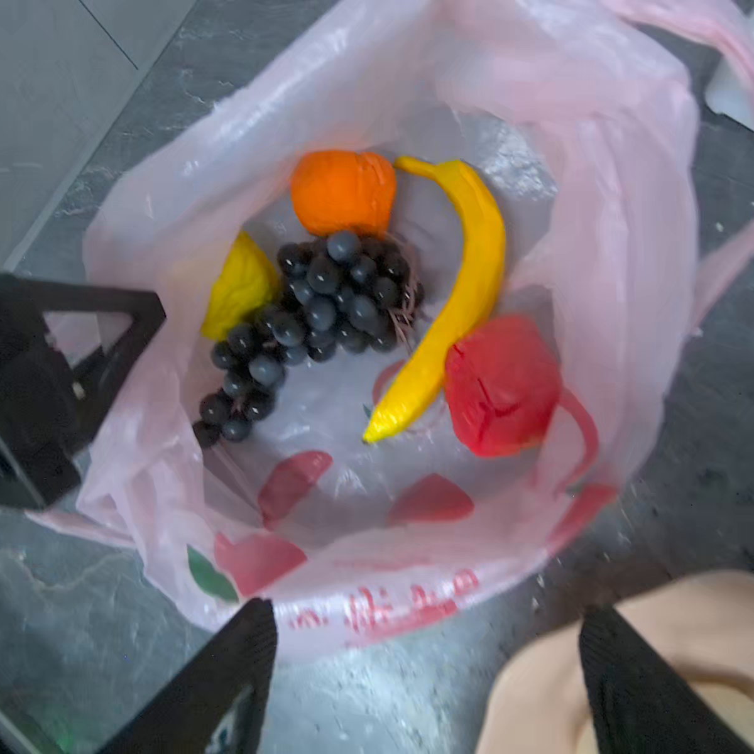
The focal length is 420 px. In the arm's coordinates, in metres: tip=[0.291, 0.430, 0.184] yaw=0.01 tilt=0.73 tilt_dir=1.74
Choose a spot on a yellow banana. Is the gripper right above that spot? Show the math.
Yellow banana: at (472, 274)
Spot straight below the gripper: (453, 559)
Error right in the image ≈ 0.011 m
Error up in the image ≈ 0.148 m
Image right, in the arm's axes = (cos(yaw), sin(yaw)) = (cos(0.01), sin(0.01)) = (1.000, 0.010)
Image up, in the arm's axes = (-sin(yaw), cos(yaw)) = (-0.010, 1.000)
Move = error right * image right + error up * image up = 0.011 * (1.000, 0.010) + 0.148 * (-0.010, 1.000) = (0.010, 0.148) m
New position = tip + move = (0.291, 0.430) + (0.010, 0.148) = (0.301, 0.578) m
Length of the move = sqrt(0.010^2 + 0.148^2) = 0.148 m
Lined up (within 0.02 m)? 0.148 >= 0.02, so no
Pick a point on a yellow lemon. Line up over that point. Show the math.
Yellow lemon: at (240, 288)
Spot straight below the gripper: (453, 559)
Error right in the image ≈ -0.131 m
Error up in the image ≈ 0.141 m
Image right, in the arm's axes = (cos(yaw), sin(yaw)) = (cos(0.01), sin(0.01)) = (1.000, 0.010)
Image up, in the arm's axes = (-sin(yaw), cos(yaw)) = (-0.010, 1.000)
Move = error right * image right + error up * image up = -0.131 * (1.000, 0.010) + 0.141 * (-0.010, 1.000) = (-0.132, 0.140) m
New position = tip + move = (0.291, 0.430) + (-0.132, 0.140) = (0.159, 0.570) m
Length of the move = sqrt((-0.132)^2 + 0.140^2) = 0.192 m
Lined up before the move (within 0.02 m)? 0.192 >= 0.02, so no
